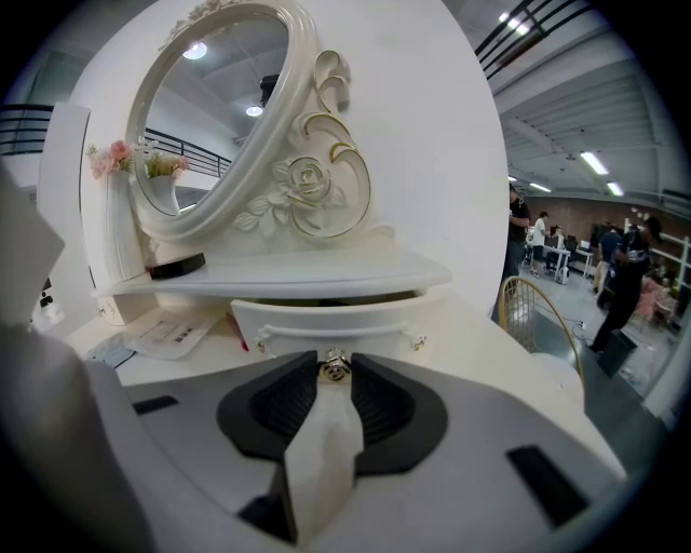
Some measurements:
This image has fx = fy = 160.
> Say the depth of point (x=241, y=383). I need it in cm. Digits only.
6.2
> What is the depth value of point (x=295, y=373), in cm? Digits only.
8.1
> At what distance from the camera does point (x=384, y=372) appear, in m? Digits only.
0.078
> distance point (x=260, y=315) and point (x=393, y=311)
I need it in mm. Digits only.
100
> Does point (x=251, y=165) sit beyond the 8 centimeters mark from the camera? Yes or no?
Yes.
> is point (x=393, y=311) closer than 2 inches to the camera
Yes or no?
No.
